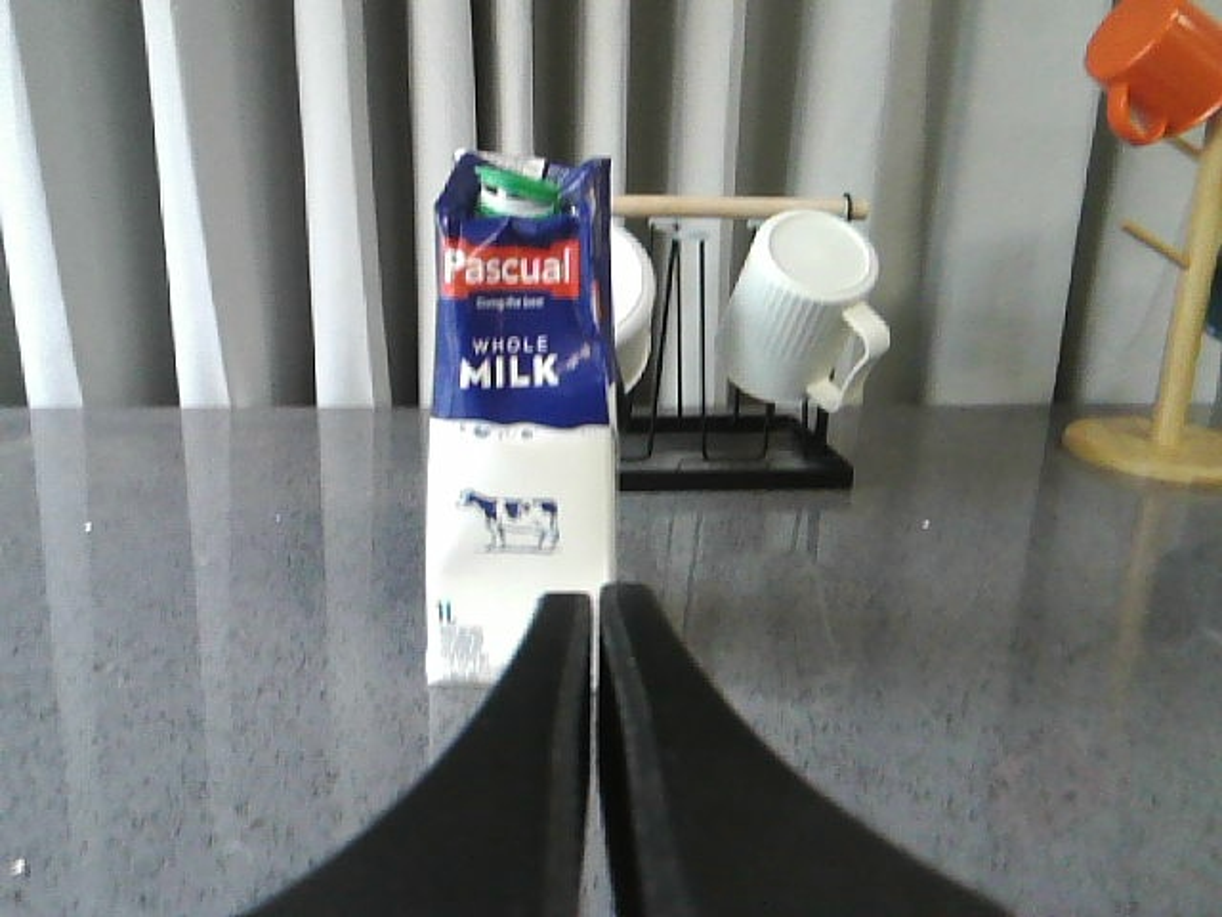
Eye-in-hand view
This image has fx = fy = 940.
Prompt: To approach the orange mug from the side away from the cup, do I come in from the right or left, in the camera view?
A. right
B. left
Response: A. right

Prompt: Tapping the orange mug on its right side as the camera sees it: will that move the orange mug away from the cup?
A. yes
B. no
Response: B. no

